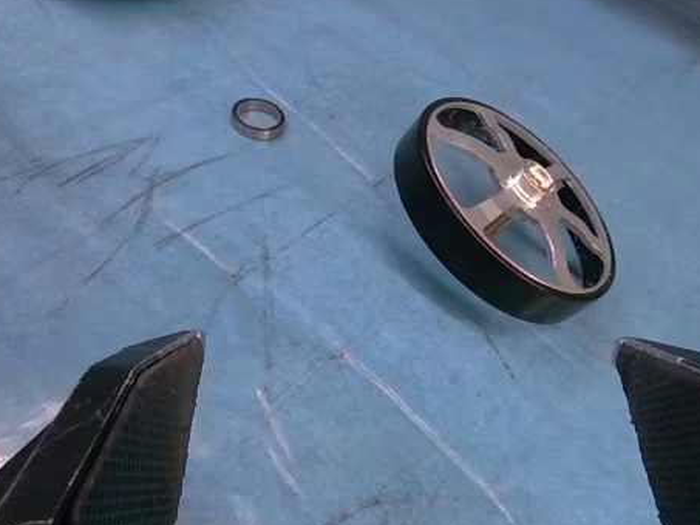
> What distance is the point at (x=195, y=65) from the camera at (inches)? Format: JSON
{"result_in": 9.6}
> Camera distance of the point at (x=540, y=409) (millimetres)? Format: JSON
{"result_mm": 184}
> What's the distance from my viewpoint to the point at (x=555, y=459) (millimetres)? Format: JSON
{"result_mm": 174}
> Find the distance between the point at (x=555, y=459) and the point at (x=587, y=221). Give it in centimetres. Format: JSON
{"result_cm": 9.0}
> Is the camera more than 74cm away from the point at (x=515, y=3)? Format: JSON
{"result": false}
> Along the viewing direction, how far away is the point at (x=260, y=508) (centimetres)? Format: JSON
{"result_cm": 14.5}
